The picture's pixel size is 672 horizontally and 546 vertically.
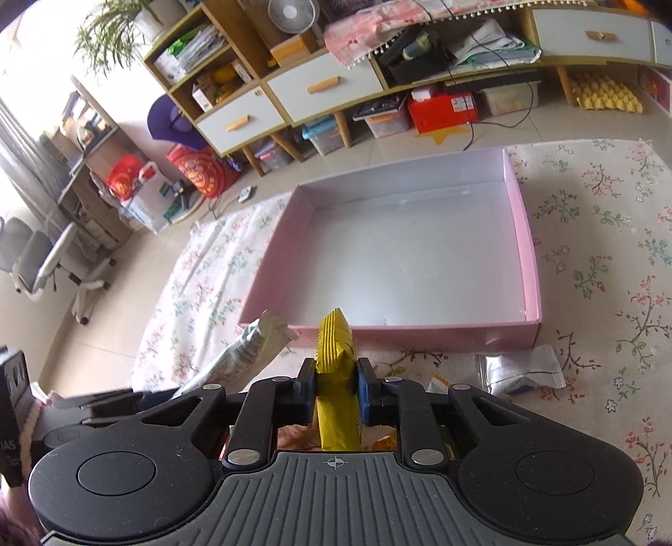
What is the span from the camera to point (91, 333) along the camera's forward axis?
150.5 cm

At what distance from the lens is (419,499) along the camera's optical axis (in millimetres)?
45

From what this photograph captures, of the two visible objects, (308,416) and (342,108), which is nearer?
(308,416)

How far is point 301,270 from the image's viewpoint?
350 millimetres

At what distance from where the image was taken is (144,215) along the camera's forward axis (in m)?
1.56

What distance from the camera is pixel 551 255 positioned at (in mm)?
226

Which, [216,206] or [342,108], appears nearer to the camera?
[342,108]

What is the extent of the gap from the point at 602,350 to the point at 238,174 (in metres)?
1.57

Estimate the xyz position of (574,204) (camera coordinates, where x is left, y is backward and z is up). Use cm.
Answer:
(-23.5, -23.6, 8.5)

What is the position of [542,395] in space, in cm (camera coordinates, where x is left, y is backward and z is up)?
(-14.3, -17.6, -7.3)

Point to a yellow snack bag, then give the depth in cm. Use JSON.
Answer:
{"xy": [337, 378], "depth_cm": 11.1}

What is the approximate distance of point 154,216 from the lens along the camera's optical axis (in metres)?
1.59

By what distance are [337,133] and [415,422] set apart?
121.4cm

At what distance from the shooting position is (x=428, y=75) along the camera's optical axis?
0.78 meters

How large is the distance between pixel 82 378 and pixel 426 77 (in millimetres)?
2125

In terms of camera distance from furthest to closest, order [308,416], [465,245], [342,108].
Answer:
[342,108], [465,245], [308,416]

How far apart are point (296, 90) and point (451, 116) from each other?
0.54 metres

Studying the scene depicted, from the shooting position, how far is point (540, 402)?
0.569ft
